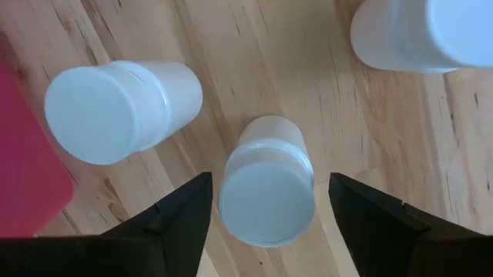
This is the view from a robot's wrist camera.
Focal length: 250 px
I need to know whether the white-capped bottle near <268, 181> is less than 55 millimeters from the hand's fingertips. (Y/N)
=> Y
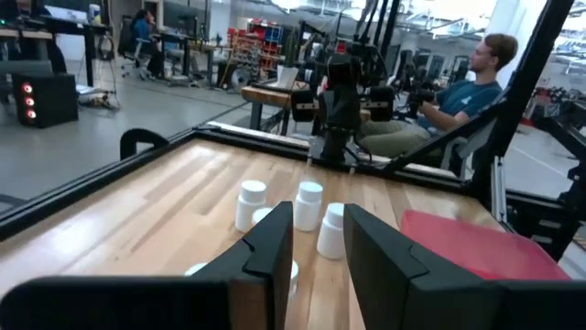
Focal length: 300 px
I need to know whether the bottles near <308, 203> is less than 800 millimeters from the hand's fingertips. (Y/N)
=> Y
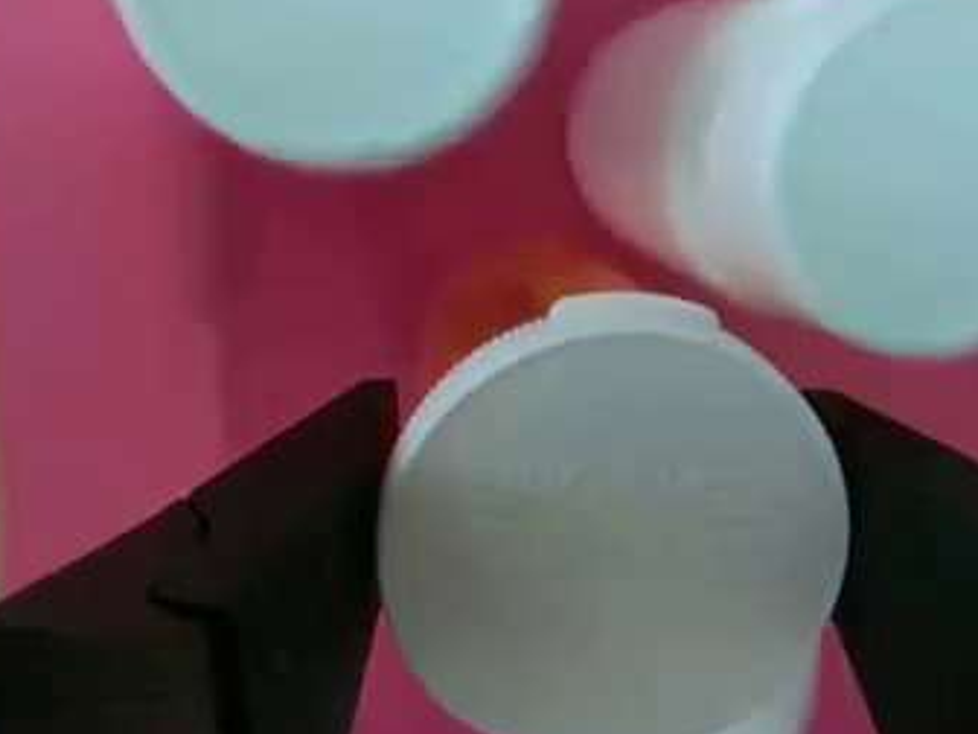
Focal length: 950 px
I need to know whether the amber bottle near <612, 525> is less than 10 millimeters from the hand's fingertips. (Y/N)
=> N
